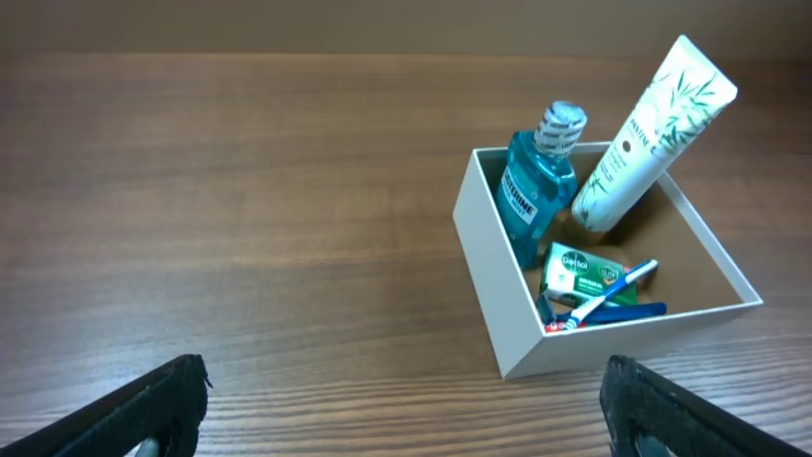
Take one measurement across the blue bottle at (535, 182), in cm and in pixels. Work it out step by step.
Actual size ~ 6.4 cm
Edge pixels: (504, 173), (573, 193)
Size in pixels = sqrt((573 - 504)**2 + (193 - 173)**2) = 72 px
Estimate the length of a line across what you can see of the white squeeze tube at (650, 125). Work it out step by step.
Actual size ~ 18.0 cm
Edge pixels: (572, 210), (711, 62)
Size in pixels = sqrt((711 - 572)**2 + (210 - 62)**2) = 203 px
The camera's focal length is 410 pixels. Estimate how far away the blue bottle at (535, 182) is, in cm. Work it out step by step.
Distance from the camera = focal length * actual size / size in pixels = 410 * 6.4 / 72 = 36.4 cm
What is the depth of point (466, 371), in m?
0.362
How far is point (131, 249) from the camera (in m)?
0.403
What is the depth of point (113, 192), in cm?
44.1
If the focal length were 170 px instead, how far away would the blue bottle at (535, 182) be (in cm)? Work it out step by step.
Distance from the camera = focal length * actual size / size in pixels = 170 * 6.4 / 72 = 15.1 cm
